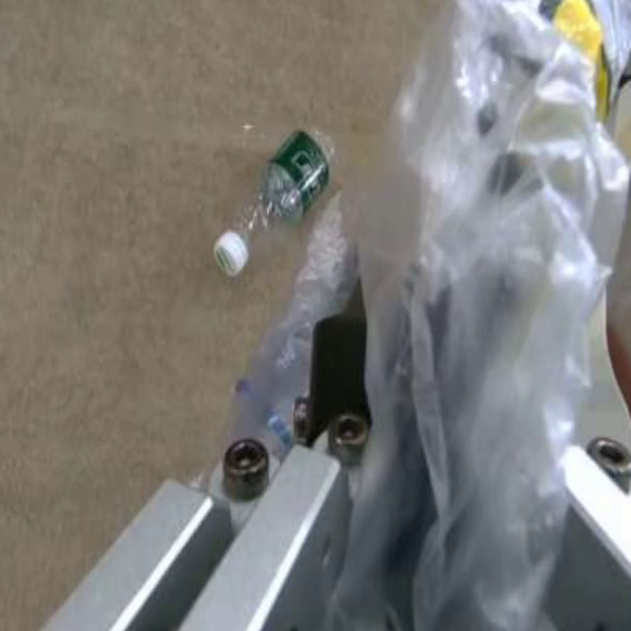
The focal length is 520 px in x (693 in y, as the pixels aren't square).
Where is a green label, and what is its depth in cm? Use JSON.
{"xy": [299, 157], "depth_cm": 56.6}
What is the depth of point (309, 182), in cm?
56.6
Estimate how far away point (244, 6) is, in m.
0.643
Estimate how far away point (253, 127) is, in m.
0.587
